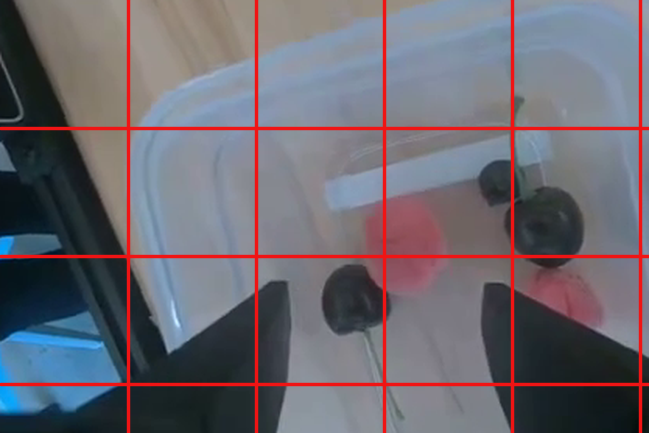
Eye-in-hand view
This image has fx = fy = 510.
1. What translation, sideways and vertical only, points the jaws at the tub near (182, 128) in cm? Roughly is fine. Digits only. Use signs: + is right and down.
[-5, -4]
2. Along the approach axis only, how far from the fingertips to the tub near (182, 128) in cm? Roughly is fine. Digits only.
2
